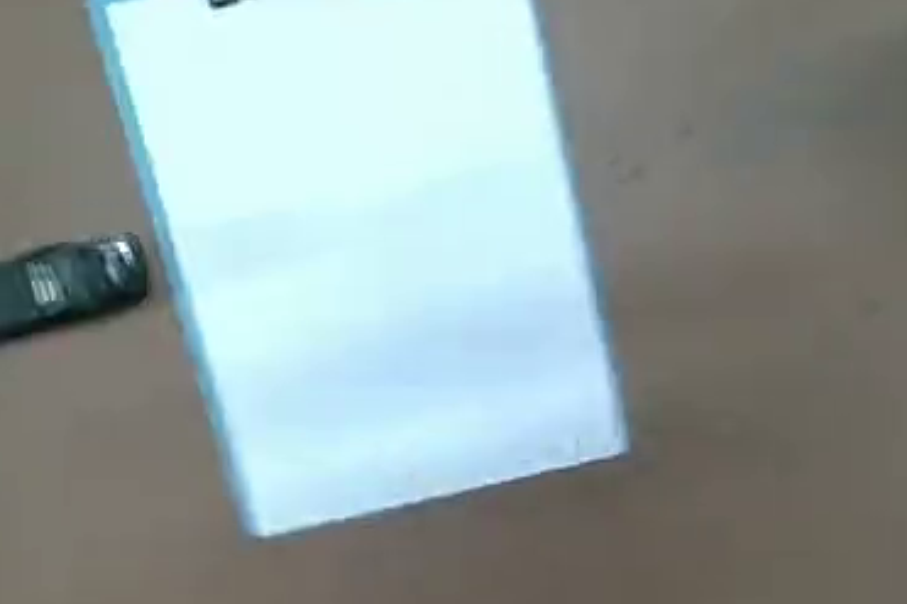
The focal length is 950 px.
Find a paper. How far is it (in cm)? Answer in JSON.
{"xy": [363, 206], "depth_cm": 50.0}
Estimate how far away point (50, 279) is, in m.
0.444
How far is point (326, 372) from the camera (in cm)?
52.0
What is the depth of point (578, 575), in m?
0.540
